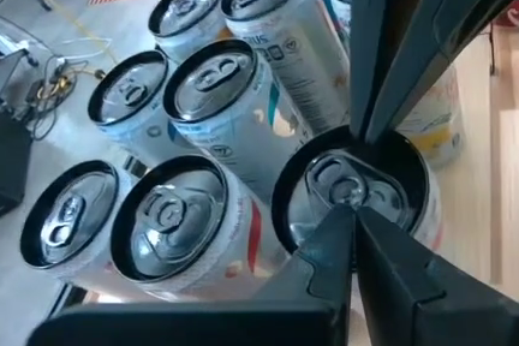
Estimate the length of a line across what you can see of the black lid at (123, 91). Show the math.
Physical size: about 5.4 cm
Edges: (90, 119), (165, 56)
Size in the image = sqrt((165 - 90)^2 + (119 - 56)^2) = 98 px
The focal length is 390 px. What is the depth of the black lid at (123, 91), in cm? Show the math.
Depth = focal length * physical size / size in the image = 390 * 5.4 / 98 = 21.5 cm
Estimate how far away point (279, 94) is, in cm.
19.8
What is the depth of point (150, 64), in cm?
22.4
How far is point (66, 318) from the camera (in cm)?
3.5
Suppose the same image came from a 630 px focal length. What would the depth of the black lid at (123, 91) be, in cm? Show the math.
Depth = focal length * physical size / size in the image = 630 * 5.4 / 98 = 34.7 cm
